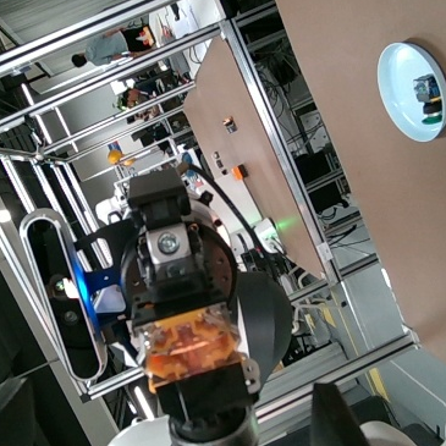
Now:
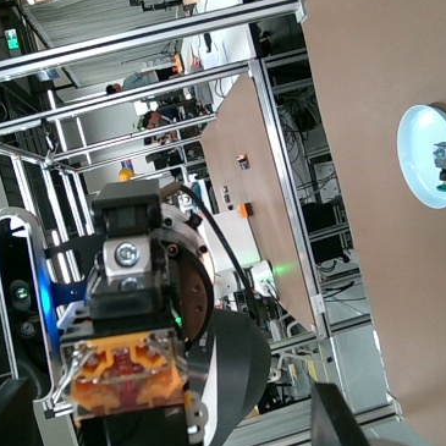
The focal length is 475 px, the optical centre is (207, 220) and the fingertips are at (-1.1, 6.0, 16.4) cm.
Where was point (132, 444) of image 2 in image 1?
[202, 400]
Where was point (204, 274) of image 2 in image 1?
[225, 246]
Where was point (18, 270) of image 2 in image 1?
[55, 266]
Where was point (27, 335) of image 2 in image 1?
[71, 322]
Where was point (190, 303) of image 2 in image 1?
[216, 275]
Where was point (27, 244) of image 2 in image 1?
[60, 241]
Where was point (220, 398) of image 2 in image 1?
[252, 354]
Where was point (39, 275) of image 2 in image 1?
[74, 267]
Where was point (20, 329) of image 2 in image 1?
[64, 318]
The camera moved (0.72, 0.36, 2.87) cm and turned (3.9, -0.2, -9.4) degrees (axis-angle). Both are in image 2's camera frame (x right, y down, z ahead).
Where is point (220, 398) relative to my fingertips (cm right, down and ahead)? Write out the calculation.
In image 1: (252, 354)
Lens distortion: small
Corrected for the turn = (252, 354) rotated by (-3.9, 0.2, 9.4) degrees = (229, 395)
Shift in x = 229 - 220 = 9 px, too small to triangulate
Depth ≈ 38.9 cm
Right of the camera = (x - centre x) * depth / focal length = (220 - 207) * 38.9 / 475 = 1.1 cm
Down from the camera = (y - centre y) * depth / focal length = (398 - 220) * 38.9 / 475 = 14.6 cm
From the fingertips = (right, down, depth) - fingertips = (1.1, 14.6, 38.9) - (-1.1, 6.0, 16.4) = (2.2, 8.6, 22.5) cm
Between the fingers? no
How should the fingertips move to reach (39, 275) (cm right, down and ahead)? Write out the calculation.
In image 1: (74, 267)
Lens distortion: small
Corrected for the turn = (74, 267) rotated by (-3.9, 0.2, 9.4) degrees = (66, 277)
Shift in x = 66 - 39 = 27 px
Pixels from centre = 66 - 207 = -141 px
Depth = (focal length * move right - pixels from centre * move ahead) / shift = (475 * 0.72 - (-141) * 2.87) / 27 = (342 - (-404.67)) / 27 = 746.67 / 27 = 27.7 cm
Right of the camera = (x - centre x) * depth / focal length = (39 - 207) * 27.7 / 475 = -9.8 cm
Down from the camera = (y - centre y) * depth / focal length = (275 - 220) * 27.7 / 475 = 3.2 cm
From the fingertips = (right, down, depth) - fingertips = (-9.8, 3.2, 27.7) - (-1.1, 6.0, 16.4) = (-8.7, -2.8, 11.3) cm
Between the fingers? no
